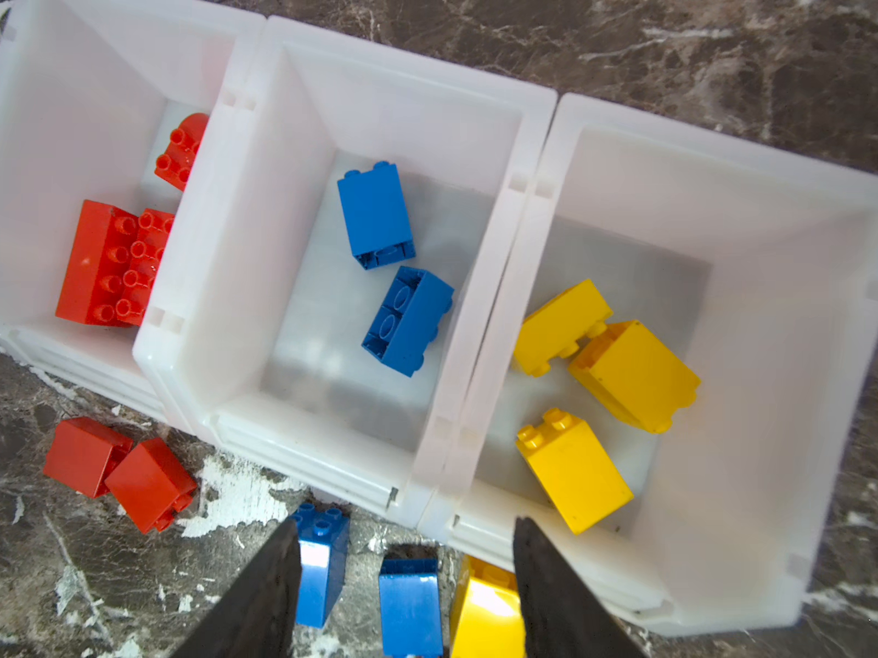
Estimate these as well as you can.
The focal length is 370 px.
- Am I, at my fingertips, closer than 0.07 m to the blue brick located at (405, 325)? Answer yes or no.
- No
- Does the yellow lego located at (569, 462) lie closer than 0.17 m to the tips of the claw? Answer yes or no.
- Yes
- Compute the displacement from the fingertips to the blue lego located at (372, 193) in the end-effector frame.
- Left: 0.014 m, up: 0.061 m, forward: 0.134 m
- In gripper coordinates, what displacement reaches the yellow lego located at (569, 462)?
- Right: 0.078 m, down: 0.041 m, forward: 0.064 m
